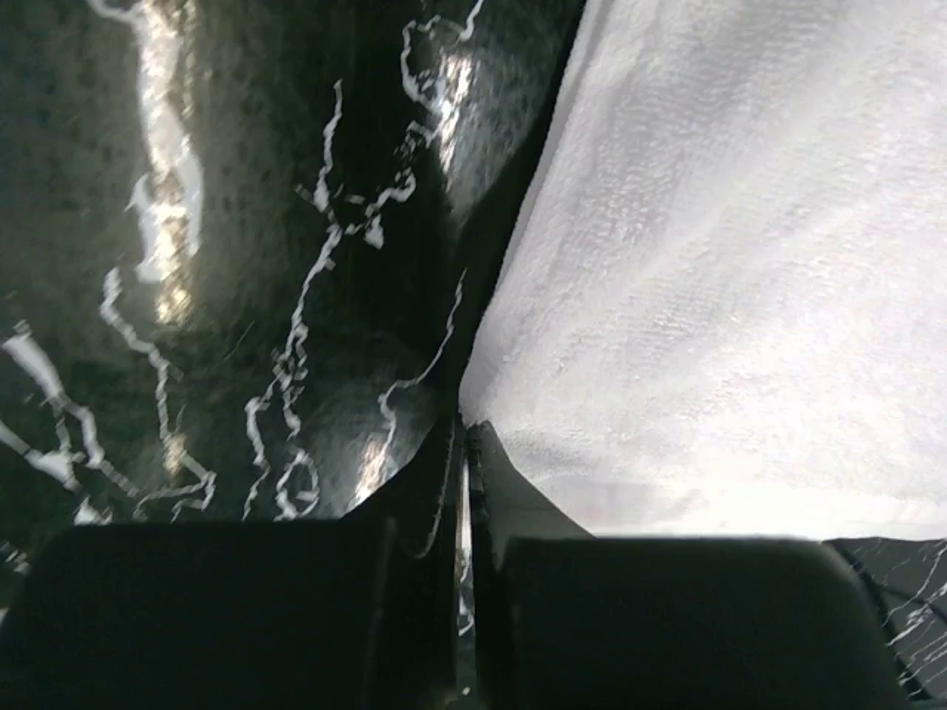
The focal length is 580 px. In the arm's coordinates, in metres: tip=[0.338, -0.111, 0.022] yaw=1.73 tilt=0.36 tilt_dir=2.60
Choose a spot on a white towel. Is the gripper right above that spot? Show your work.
White towel: pixel (712, 346)
Going straight down, the gripper lands at: (457, 403)
Gap right in the picture ≈ 0.073 m
Gap up in the picture ≈ 0.013 m
Picture right, in the arm's axes = (cos(yaw), sin(yaw)) = (cos(1.73), sin(1.73)) = (-0.159, 0.987)
Picture up, in the arm's axes = (-sin(yaw), cos(yaw)) = (-0.987, -0.159)
Move = gap right · picture right + gap up · picture up = 0.073 · (-0.159, 0.987) + 0.013 · (-0.987, -0.159) = (-0.024, 0.070) m
Target = tip + move = (0.338, -0.111) + (-0.024, 0.070) = (0.314, -0.041) m
Length of the move = √((-0.024)² + 0.070²) = 0.074 m
Lined up (within 0.02 m)? 0.074 ≥ 0.02, so no
